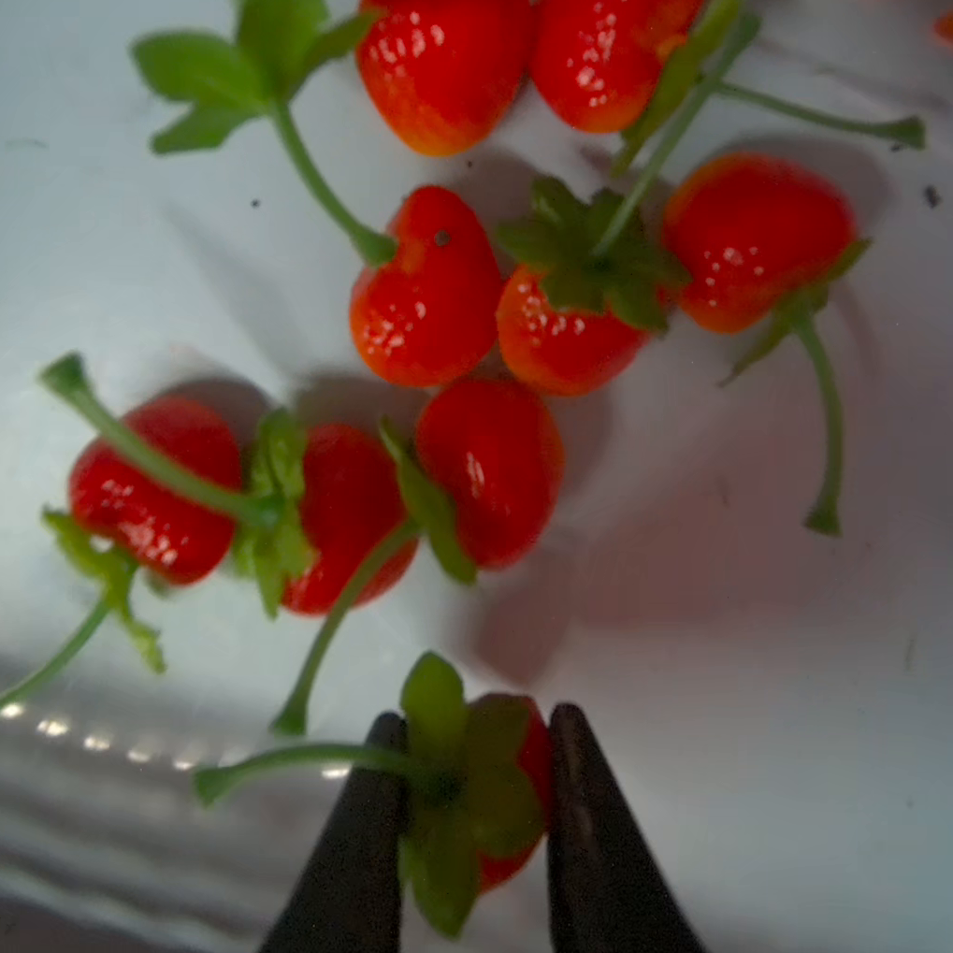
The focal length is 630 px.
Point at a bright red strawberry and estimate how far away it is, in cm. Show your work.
Position in the image: (426, 298)
Edges: (386, 379), (478, 220)
Apparent size = √((478 − 386)² + (379 − 220)²) = 184 px
Physical size ≈ 2.5 cm
Depth = focal length × physical size ÷ apparent size = 630 × 2.5 ÷ 184 = 8.6 cm
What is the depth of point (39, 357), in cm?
10.0
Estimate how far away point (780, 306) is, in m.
0.09
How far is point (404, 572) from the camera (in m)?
0.10
